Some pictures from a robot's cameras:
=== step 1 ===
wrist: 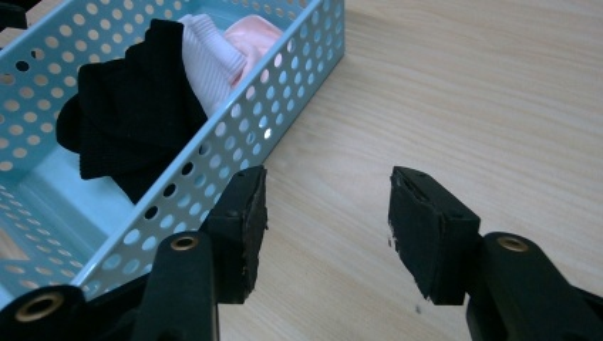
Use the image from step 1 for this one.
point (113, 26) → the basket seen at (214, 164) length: 20.8 centimetres
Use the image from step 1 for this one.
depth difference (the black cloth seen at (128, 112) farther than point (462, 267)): 19.3 centimetres
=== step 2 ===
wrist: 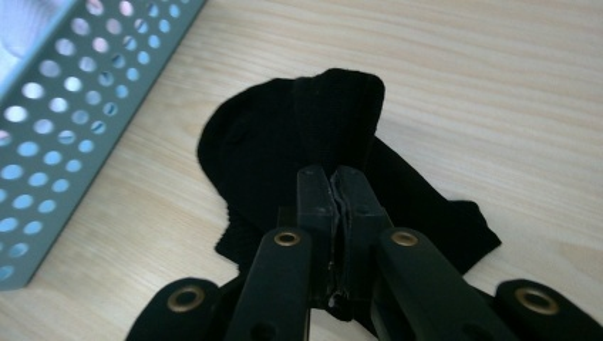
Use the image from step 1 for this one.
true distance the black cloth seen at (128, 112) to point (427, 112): 24.8 centimetres
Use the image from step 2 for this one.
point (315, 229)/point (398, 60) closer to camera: point (315, 229)
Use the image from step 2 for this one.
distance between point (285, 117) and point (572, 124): 17.2 centimetres
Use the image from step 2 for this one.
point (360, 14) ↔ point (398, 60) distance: 5.0 centimetres
